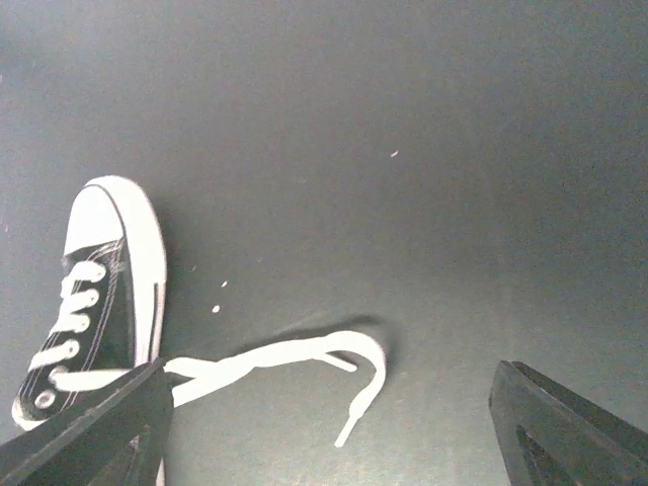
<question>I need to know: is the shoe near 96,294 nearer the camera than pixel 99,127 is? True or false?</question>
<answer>true</answer>
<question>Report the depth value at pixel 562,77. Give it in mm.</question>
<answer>Roughly 180 mm.</answer>
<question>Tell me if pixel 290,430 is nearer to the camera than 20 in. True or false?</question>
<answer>true</answer>
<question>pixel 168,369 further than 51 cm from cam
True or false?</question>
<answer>false</answer>
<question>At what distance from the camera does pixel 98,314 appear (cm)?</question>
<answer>It's 25.5 cm away.</answer>
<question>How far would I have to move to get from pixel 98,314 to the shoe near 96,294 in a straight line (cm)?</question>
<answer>The distance is about 1.3 cm.</answer>
